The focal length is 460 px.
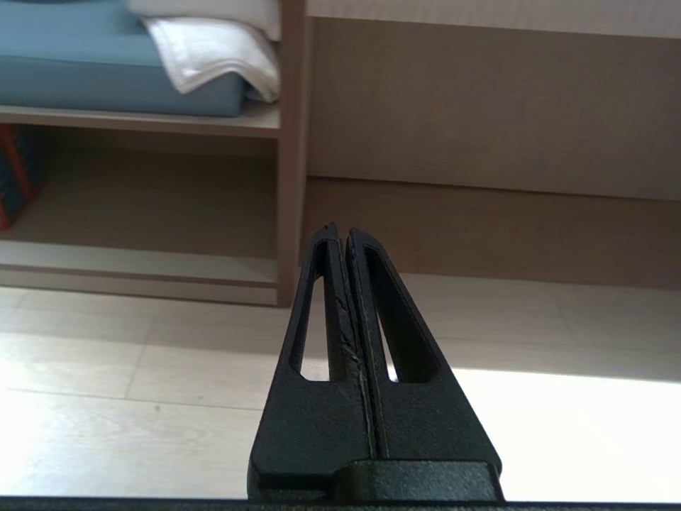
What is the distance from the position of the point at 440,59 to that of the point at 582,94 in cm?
38.9

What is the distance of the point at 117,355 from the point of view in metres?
0.880

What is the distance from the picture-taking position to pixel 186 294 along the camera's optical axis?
3.242 feet

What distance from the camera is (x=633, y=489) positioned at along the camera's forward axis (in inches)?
31.36

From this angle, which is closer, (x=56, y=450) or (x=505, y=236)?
(x=56, y=450)

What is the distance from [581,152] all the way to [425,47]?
56.0cm

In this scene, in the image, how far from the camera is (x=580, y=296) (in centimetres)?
112.2

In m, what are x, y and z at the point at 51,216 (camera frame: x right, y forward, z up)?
(-0.694, 1.046, 0.093)

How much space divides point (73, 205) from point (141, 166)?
0.723ft

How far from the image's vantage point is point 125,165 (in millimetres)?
1228

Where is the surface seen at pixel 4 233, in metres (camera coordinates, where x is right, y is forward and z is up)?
(-0.773, 0.991, 0.050)

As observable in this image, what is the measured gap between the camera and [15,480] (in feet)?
2.265

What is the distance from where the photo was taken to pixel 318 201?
1.303 m

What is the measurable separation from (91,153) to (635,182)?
159.5 cm

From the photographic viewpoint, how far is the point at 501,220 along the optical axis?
131.3 centimetres

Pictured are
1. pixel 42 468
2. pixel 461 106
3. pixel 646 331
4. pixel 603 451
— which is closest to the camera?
pixel 42 468

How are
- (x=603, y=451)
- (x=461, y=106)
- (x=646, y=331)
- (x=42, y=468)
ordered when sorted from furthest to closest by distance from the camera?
(x=461, y=106), (x=646, y=331), (x=603, y=451), (x=42, y=468)

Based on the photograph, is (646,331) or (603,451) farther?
(646,331)

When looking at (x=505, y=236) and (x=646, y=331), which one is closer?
(x=646, y=331)

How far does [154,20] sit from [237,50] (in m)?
0.163

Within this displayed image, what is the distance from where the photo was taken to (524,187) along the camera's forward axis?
4.658 feet

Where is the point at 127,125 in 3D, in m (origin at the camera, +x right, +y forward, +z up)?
(-0.352, 0.729, 0.214)

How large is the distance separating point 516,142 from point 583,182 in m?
0.265
